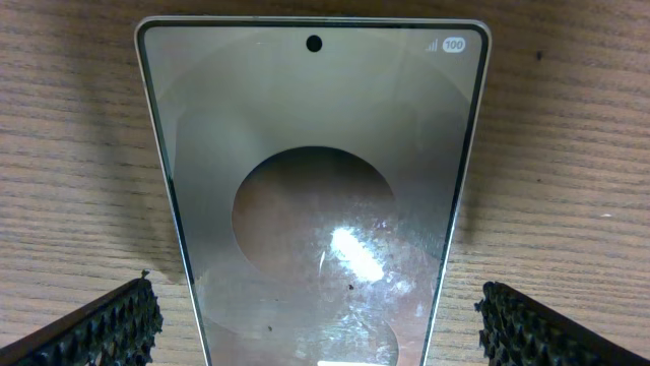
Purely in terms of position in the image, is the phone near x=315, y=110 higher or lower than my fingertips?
Higher
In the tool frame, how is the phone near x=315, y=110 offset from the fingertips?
0.2 centimeters to the left, 5.3 centimeters up, 0.8 centimeters forward
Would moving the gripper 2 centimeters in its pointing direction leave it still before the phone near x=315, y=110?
No
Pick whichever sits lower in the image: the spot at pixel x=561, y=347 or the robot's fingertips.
The spot at pixel x=561, y=347
